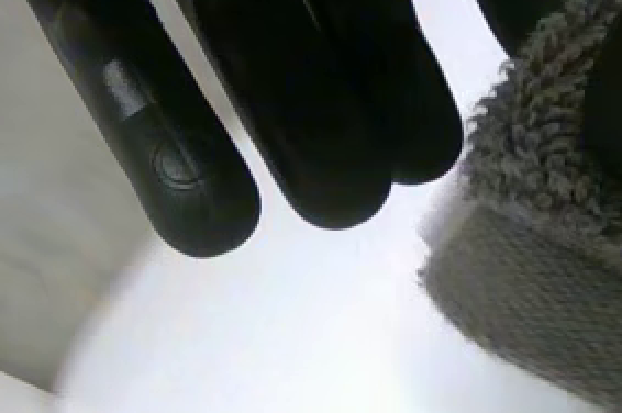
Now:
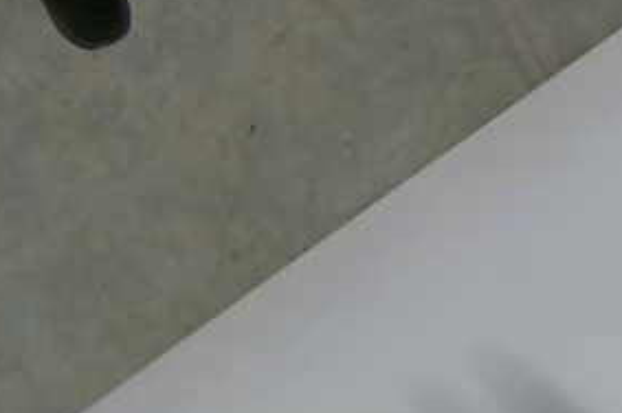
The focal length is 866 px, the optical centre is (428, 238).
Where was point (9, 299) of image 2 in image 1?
[38, 197]
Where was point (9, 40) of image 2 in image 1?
out of view
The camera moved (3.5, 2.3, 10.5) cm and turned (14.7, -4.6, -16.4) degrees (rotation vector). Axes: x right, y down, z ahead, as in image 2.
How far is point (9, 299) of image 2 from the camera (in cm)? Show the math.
In image 1: (38, 197)
Lens distortion: small
With the camera's turn undone = (38, 197) rotated by (-14.7, 4.6, 16.4) degrees = (112, 319)
Parallax in x = 112 - 9 = 103 px
Pixels from centre = 112 - 428 = -316 px
Depth = (focal length · move right - pixels from centre · move ahead) / parallax = (866 · 3.5 - (-316) · 10.5) / 103 = (3031 - (-3318)) / 103 = 6349 / 103 = 61.6 cm
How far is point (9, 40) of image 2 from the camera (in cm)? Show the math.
In image 1: out of view, so can't triangulate
Estimated depth ≈ 58.2 cm
